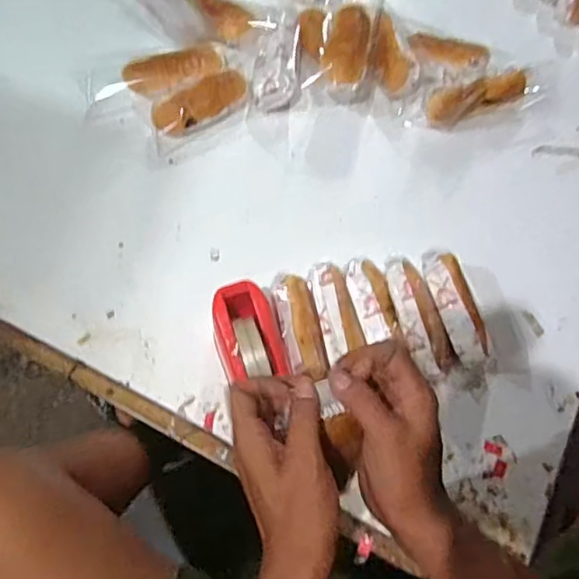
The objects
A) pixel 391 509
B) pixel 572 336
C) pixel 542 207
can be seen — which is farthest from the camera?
pixel 542 207

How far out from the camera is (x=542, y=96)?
872mm

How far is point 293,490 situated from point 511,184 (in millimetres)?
618

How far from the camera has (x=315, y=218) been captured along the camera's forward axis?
2.630 feet

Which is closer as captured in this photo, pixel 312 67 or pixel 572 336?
pixel 572 336

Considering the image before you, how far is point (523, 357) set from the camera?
728 millimetres

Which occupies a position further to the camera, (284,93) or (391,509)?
(284,93)

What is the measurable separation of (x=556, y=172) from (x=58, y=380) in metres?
0.737

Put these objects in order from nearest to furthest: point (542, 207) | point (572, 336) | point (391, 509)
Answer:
point (391, 509), point (572, 336), point (542, 207)

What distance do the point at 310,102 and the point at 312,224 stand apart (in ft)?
0.654

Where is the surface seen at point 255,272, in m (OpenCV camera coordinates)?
(-0.048, -0.024, 0.776)

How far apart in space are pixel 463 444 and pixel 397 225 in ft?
0.958

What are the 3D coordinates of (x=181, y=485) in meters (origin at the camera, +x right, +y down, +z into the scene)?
(-0.162, 0.291, 0.844)

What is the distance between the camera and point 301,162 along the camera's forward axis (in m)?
0.832

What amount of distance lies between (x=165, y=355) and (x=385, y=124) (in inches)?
18.32

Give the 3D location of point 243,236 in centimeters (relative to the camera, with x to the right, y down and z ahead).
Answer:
(-6.6, -7.5, 79.7)

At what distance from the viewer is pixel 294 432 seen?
381mm

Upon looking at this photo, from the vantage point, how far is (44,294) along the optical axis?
74.4cm

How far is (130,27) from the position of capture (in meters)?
0.881

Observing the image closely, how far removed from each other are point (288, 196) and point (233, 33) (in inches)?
11.67

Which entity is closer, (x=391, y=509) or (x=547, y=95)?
(x=391, y=509)

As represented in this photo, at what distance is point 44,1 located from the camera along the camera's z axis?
3.009 feet

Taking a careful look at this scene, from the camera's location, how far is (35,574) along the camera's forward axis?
0.451m
